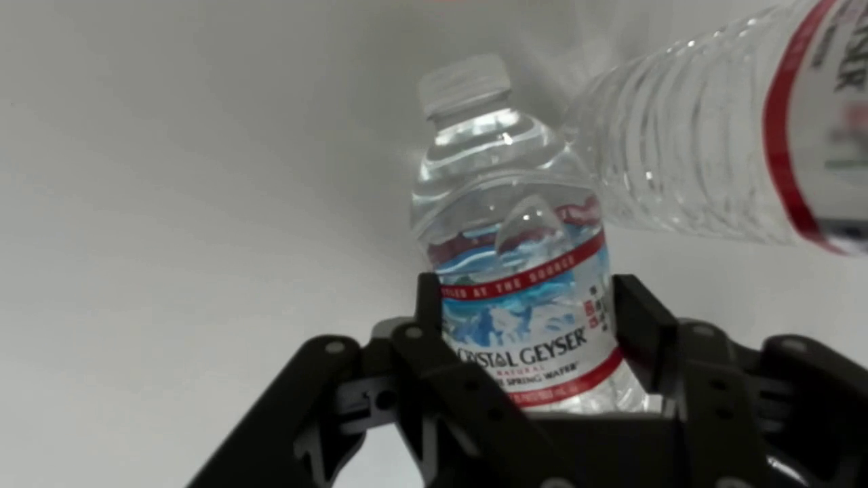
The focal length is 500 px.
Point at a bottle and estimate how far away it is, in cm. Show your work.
Pixel: (684, 142)
Edge pixels: (716, 31), (716, 237)
Span in pixels = 237 - 31 = 206 px
True span: about 5.6 cm
Depth = focal length * true span / span in pixels = 500 * 5.6 / 206 = 13.6 cm
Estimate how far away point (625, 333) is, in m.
0.15
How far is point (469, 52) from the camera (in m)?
0.19
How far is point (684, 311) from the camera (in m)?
0.23
